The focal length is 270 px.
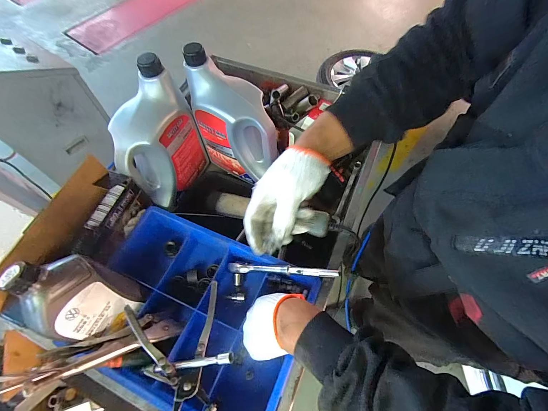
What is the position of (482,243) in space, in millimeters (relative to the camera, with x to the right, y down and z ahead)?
(204, 37, 263)

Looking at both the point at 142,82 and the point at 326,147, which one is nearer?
the point at 326,147

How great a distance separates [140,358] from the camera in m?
0.434

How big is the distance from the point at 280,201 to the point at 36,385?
0.396 meters

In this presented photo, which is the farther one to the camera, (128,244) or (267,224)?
(128,244)

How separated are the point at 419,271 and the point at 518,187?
0.176 m

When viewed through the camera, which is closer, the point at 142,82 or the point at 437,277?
the point at 437,277

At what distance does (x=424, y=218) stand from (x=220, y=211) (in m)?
0.451

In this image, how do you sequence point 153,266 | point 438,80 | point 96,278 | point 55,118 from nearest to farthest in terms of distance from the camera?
point 438,80 → point 96,278 → point 153,266 → point 55,118

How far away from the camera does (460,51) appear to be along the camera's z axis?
1.031ft

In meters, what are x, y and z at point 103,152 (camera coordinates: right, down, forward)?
(-0.740, -0.229, 1.164)

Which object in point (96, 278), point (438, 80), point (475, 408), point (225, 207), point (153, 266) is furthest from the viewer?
point (225, 207)

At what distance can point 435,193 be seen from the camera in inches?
12.35

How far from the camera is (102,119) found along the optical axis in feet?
3.568

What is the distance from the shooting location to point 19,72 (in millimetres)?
823

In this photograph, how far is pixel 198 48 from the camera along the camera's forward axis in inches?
20.31

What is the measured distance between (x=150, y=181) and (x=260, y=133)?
27.9 cm

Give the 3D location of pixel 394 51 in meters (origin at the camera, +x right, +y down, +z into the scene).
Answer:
(0.163, -0.208, 0.363)

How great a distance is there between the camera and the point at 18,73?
0.826m

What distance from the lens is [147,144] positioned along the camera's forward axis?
1.703ft

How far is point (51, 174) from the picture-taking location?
1086mm

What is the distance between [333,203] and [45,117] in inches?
41.36

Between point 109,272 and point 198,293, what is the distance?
159mm
